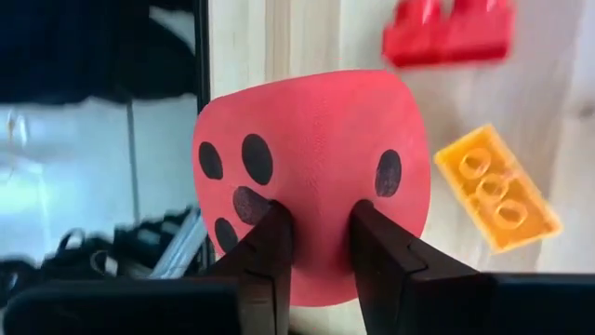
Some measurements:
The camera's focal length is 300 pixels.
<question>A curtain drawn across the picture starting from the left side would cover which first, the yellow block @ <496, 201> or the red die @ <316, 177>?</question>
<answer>the red die</answer>
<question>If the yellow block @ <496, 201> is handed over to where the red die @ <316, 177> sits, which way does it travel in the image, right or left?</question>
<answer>left</answer>
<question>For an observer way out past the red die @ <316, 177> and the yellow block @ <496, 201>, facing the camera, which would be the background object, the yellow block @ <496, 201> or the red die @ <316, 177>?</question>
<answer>the red die</answer>
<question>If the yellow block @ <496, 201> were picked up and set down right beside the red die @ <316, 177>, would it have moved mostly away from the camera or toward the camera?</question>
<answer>toward the camera</answer>
